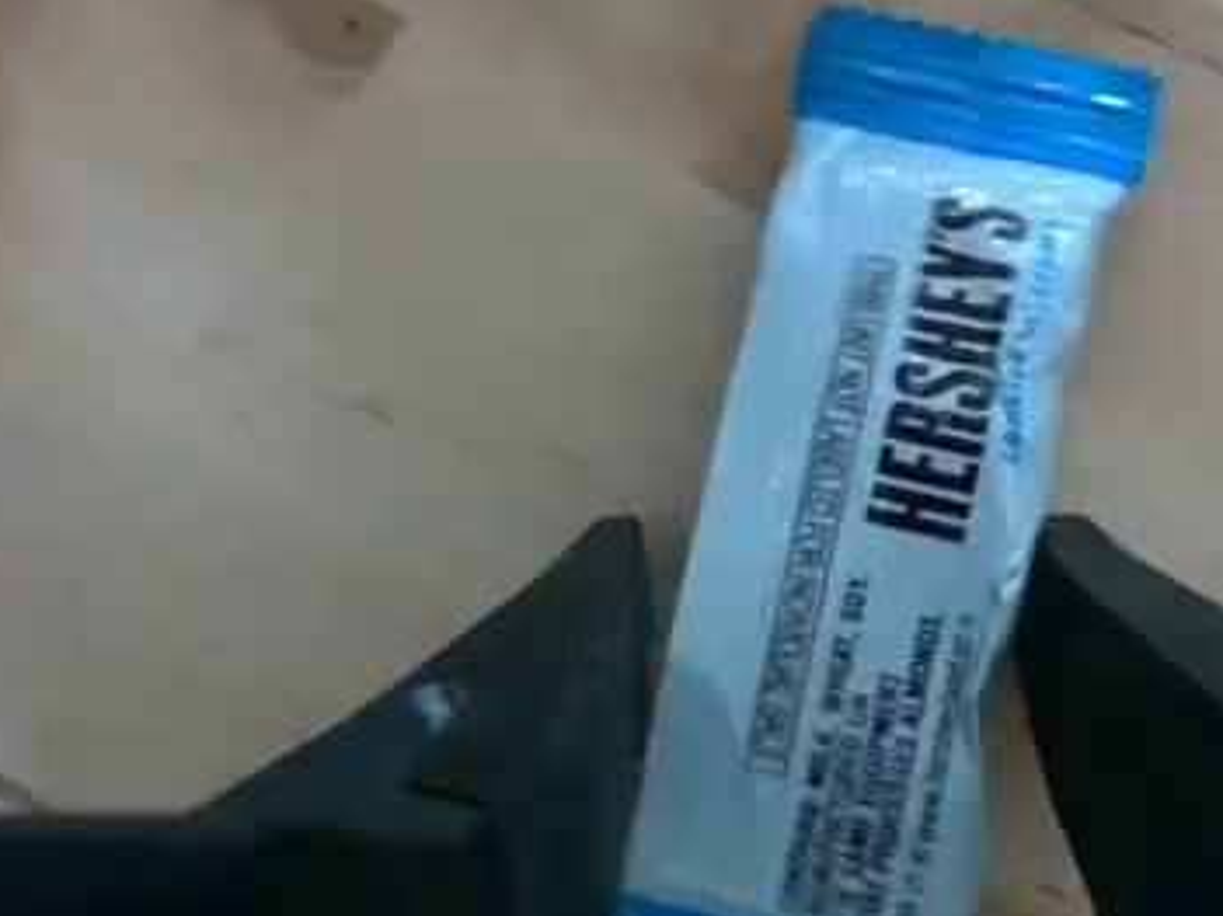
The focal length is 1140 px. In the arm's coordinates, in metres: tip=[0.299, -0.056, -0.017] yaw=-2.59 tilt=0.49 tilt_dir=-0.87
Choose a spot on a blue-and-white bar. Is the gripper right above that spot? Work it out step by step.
Blue-and-white bar: at (897, 517)
Spot straight below the gripper: (861, 583)
Error right in the picture ≈ 0.002 m
Error up in the picture ≈ 0.006 m
Picture right, in the arm's axes = (cos(yaw), sin(yaw)) = (cos(-2.59), sin(-2.59)) = (-0.852, -0.524)
Picture up, in the arm's axes = (-sin(yaw), cos(yaw)) = (0.524, -0.852)
Move = error right * picture right + error up * picture up = 0.002 * (-0.852, -0.524) + 0.006 * (0.524, -0.852) = (0.001, -0.006) m
Target = tip + move = (0.299, -0.056) + (0.001, -0.006) = (0.300, -0.062) m
Distance to move = sqrt(0.001^2 + (-0.006)^2) = 0.006 m
Lined up (within 0.02 m)? 0.006 < 0.02, so yes
